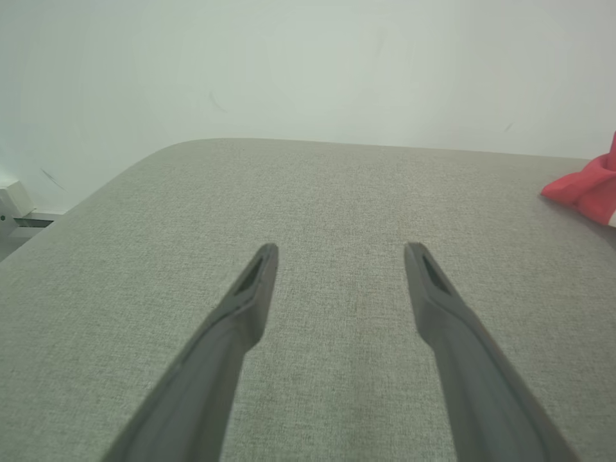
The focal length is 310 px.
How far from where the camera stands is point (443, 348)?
73 millimetres

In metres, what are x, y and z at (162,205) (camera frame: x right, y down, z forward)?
(-0.150, -0.027, 0.336)

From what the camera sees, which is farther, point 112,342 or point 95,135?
point 95,135

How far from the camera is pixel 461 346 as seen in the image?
0.219ft

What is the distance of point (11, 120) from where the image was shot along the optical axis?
743mm

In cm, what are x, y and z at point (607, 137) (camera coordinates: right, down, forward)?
(58.9, -18.7, 54.7)

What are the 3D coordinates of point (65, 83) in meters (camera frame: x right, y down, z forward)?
(-0.501, -0.305, 0.675)

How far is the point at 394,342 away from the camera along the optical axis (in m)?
0.188

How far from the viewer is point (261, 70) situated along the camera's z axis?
600 millimetres

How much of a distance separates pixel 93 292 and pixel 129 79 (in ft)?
1.866

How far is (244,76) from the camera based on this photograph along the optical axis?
0.610 m

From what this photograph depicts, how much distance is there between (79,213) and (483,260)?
1.317 ft

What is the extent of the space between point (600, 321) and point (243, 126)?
2.110ft

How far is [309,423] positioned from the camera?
0.159 meters

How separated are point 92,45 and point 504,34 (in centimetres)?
75.8

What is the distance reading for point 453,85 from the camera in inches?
21.94

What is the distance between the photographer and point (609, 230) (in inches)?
10.09

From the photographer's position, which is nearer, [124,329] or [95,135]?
[124,329]

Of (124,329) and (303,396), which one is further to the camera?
(124,329)

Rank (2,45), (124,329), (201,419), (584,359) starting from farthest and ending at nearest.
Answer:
(2,45) > (124,329) > (584,359) > (201,419)

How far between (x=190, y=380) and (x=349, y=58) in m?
0.614

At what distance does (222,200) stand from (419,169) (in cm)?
23.2

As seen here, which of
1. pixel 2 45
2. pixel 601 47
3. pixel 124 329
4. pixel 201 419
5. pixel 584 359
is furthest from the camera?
pixel 2 45
